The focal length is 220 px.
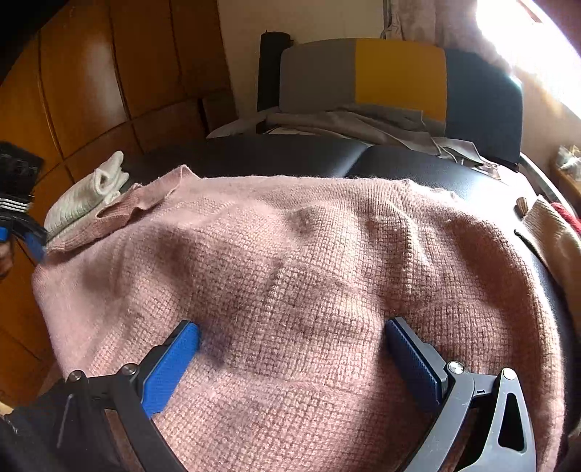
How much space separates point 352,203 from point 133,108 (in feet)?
3.890

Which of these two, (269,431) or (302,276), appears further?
(302,276)

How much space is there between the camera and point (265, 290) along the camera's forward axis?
11.8 cm

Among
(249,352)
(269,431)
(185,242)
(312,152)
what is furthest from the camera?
(312,152)

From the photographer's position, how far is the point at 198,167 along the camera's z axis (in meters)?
0.396

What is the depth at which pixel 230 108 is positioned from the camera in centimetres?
121.4

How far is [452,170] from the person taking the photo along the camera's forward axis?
288mm

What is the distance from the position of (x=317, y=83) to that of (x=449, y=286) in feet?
3.344

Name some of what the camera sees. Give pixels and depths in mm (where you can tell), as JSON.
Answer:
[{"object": "tan garment", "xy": [551, 232]}, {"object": "folded white knit", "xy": [86, 195]}, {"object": "pink knit sweater", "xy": [308, 290], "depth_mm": 116}]

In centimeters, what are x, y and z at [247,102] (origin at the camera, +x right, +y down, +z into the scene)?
(-27.6, -95.8, 119.5)

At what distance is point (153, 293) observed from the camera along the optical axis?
5.26 inches

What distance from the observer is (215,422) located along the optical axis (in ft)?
0.251

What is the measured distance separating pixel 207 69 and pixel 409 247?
4.879 ft

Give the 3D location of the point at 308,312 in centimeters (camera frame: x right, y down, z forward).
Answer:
(0.9, 3.2, 11.1)

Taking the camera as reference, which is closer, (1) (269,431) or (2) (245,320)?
(1) (269,431)

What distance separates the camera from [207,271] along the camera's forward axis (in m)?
0.132

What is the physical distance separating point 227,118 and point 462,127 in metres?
1.312

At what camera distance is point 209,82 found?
1005 mm
